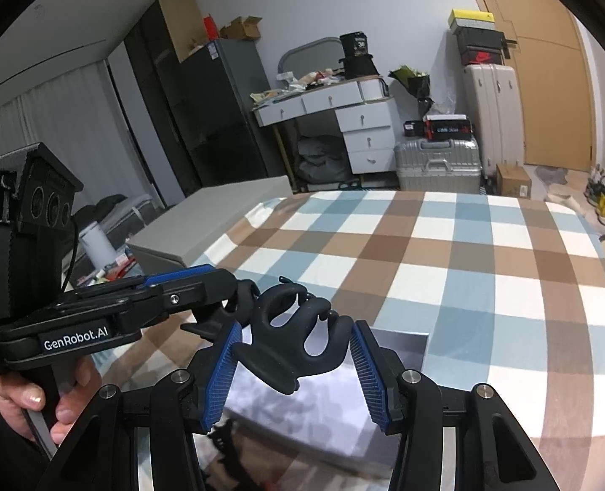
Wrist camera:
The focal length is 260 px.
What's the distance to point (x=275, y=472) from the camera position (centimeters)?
Its depth is about 14.7 cm.
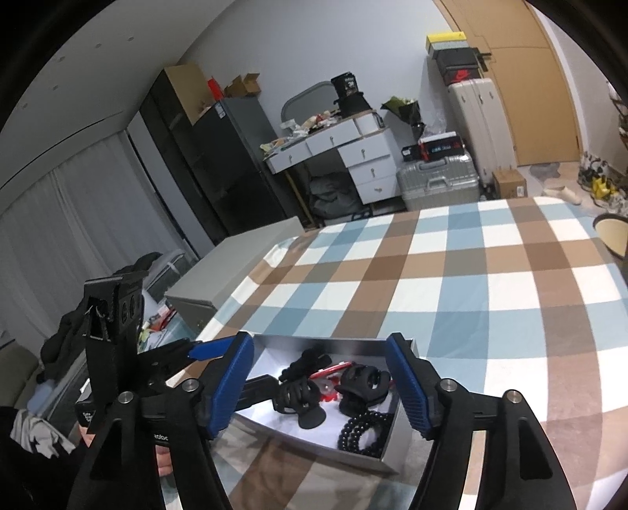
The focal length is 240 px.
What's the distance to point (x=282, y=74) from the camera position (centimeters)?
Its depth is about 162.2 cm.
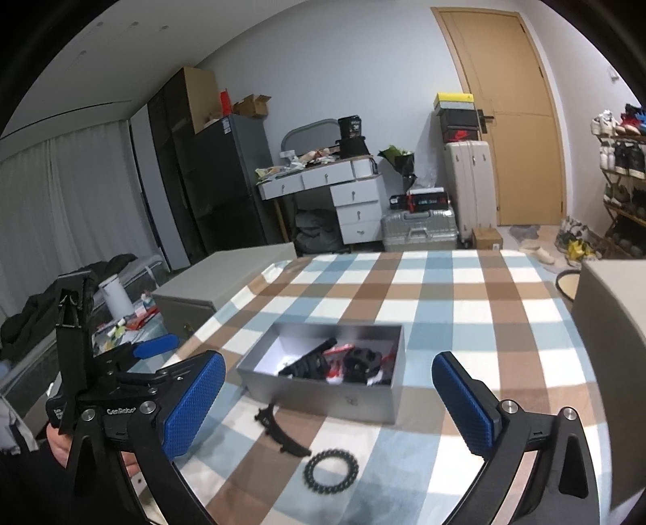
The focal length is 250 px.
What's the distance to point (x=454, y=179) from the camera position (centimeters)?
Its depth is about 139.8 cm.
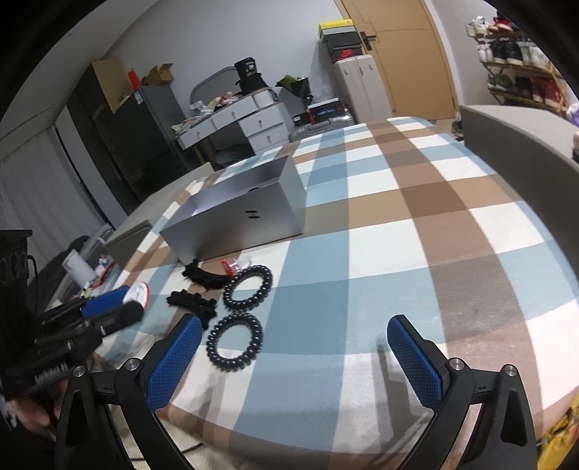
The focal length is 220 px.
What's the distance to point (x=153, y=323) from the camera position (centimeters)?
Its depth is about 22.2 cm.
